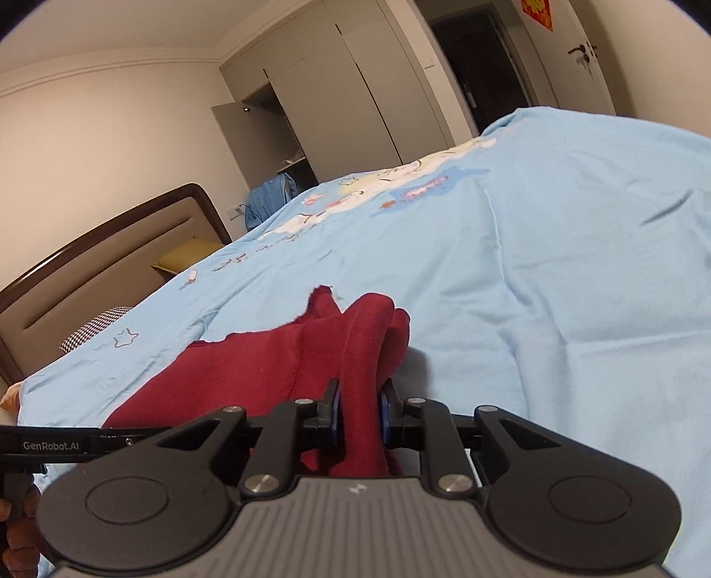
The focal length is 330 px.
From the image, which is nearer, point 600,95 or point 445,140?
point 600,95

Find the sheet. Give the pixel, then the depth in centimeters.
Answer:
(556, 267), 23.6 centimeters

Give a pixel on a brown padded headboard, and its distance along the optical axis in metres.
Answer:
(102,249), 1.429 metres

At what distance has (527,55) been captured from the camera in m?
2.551

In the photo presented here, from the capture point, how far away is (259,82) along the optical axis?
2605 mm

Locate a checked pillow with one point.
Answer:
[96,325]

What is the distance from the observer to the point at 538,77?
2.612 metres

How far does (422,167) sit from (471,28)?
3.499 metres

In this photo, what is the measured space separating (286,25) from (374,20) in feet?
2.781

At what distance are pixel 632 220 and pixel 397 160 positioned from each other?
2699 mm

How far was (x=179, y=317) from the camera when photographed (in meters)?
0.659

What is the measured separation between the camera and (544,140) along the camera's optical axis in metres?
0.607

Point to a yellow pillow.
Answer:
[187, 260]

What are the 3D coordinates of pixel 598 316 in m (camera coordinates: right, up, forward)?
(0.152, -0.010, 0.169)

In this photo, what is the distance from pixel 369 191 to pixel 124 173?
1.851 m

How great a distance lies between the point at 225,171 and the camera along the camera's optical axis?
8.516ft

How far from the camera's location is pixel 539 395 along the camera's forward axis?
0.148 meters

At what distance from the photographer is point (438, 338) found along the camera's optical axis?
228 millimetres

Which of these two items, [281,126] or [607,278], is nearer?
[607,278]

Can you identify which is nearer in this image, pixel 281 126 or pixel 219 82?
pixel 219 82

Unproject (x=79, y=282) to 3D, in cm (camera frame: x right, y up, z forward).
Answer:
(-148.0, 9.6, 128.0)
